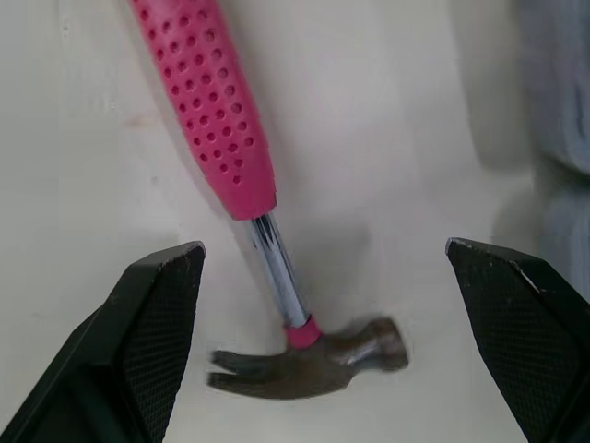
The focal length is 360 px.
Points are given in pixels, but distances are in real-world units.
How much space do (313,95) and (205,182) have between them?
41mm

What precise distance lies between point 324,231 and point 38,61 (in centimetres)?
9.2

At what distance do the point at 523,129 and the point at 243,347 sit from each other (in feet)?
0.378

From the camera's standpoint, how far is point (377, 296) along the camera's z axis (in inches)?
5.06

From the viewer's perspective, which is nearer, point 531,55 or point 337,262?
point 531,55

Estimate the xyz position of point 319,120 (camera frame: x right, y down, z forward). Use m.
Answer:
(0.006, -0.030, 0.105)

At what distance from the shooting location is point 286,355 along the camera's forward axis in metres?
0.130

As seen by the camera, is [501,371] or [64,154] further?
[64,154]

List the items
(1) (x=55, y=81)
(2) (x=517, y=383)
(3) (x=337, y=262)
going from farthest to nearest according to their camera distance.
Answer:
(3) (x=337, y=262) → (1) (x=55, y=81) → (2) (x=517, y=383)

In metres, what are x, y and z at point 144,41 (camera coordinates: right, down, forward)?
(-0.040, -0.046, 0.092)

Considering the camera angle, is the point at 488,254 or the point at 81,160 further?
the point at 81,160

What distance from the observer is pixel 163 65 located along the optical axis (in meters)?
0.091

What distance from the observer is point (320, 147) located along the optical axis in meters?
0.108

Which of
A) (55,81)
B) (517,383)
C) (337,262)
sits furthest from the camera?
(337,262)

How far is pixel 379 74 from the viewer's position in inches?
4.03

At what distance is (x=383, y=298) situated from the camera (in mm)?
129

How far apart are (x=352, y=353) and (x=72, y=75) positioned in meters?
0.122

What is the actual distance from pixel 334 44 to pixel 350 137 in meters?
0.026

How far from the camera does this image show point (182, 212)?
111 millimetres

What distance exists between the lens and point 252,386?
131 millimetres

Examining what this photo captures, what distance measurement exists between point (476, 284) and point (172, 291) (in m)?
0.071

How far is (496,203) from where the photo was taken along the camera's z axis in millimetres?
118

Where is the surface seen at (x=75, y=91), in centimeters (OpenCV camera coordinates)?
(-6.1, -3.5, 9.6)
